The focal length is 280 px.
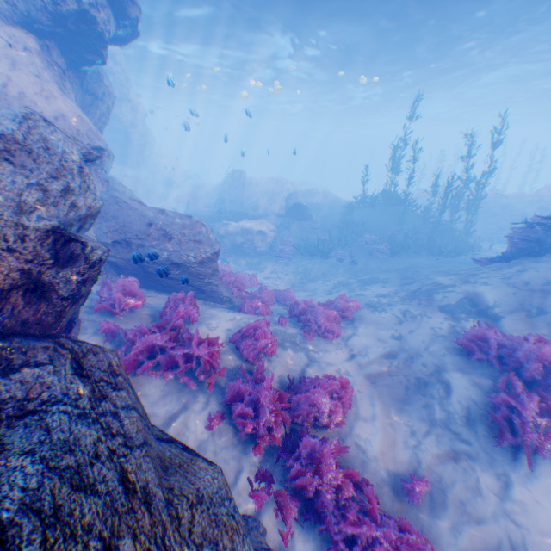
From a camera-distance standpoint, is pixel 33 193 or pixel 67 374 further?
pixel 33 193

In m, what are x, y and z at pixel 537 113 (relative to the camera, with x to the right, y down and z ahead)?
(37.97, -23.51, 39.91)

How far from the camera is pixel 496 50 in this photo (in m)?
19.7

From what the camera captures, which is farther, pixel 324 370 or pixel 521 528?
pixel 324 370

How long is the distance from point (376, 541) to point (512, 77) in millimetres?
36599

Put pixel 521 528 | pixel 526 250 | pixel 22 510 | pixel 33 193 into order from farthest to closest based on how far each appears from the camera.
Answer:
pixel 526 250 > pixel 521 528 > pixel 33 193 > pixel 22 510

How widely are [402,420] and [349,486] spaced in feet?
6.97

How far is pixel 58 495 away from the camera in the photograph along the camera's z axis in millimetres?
1659

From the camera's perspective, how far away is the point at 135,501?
2070 millimetres

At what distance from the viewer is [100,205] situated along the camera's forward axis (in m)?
4.63

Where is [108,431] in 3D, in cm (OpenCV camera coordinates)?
(-151, 141, 248)

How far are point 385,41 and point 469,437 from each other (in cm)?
2407

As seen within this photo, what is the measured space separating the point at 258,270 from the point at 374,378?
11.6 meters

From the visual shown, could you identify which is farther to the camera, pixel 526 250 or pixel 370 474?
pixel 526 250

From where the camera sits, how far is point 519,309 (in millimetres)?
7703

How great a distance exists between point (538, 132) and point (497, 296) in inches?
3024

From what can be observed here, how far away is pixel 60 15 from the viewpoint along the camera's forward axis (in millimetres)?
8484

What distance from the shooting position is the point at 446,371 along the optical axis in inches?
259

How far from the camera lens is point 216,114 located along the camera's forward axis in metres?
53.2

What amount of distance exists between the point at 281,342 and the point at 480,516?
4846 mm

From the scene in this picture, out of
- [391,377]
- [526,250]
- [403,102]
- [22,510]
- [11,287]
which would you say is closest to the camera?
[22,510]

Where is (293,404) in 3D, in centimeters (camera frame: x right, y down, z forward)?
(35, 256, 548)

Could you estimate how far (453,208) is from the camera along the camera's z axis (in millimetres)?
17797
